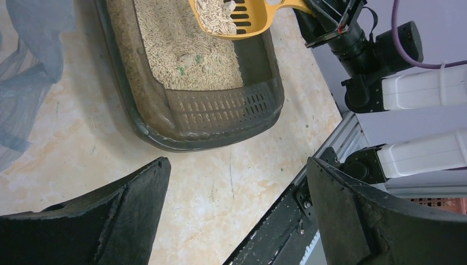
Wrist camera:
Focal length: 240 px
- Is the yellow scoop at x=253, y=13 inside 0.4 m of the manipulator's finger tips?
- yes
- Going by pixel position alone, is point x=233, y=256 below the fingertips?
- yes
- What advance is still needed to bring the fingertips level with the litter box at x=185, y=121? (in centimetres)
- 10.3 cm
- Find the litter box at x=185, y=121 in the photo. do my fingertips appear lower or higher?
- lower
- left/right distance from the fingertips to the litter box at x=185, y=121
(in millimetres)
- 59 mm left
